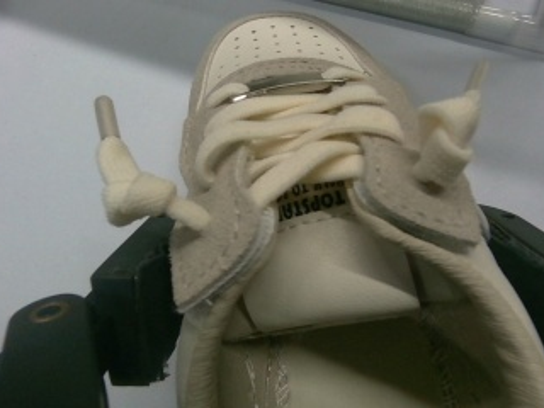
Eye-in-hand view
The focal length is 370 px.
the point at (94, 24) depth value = 0.19 meters.
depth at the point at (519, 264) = 0.07 meters.
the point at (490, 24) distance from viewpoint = 0.14 meters.
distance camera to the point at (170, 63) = 0.17 meters.
